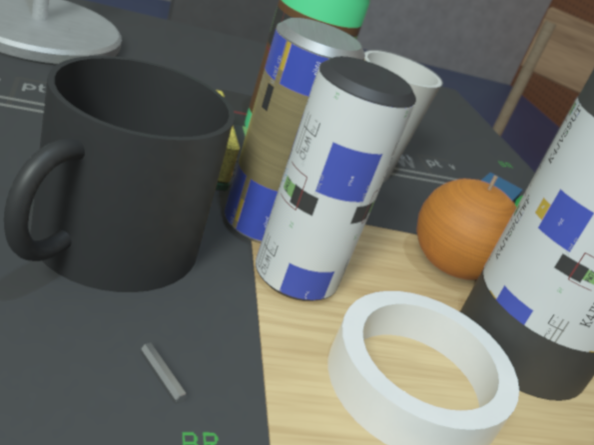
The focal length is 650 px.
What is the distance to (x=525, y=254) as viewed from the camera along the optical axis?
0.349 m

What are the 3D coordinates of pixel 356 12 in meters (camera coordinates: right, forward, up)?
(0.046, 0.495, 0.160)

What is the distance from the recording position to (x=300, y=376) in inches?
12.98

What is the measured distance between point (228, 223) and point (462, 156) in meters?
0.323

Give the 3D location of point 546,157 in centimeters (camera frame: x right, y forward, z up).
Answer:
(13.7, 35.0, 3.6)

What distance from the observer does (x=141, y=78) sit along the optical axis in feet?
1.224

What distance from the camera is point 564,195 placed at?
12.88 inches

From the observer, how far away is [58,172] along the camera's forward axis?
317 mm

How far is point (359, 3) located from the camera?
0.492m

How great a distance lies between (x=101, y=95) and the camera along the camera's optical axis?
1.211 feet

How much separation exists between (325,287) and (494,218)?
0.408 ft

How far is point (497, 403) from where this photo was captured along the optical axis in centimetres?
31.8

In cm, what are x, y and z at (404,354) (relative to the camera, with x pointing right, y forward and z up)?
(6.1, 36.8, -7.5)

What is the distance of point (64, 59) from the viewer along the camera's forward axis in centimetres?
54.8

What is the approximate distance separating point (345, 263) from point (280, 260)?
0.039 meters
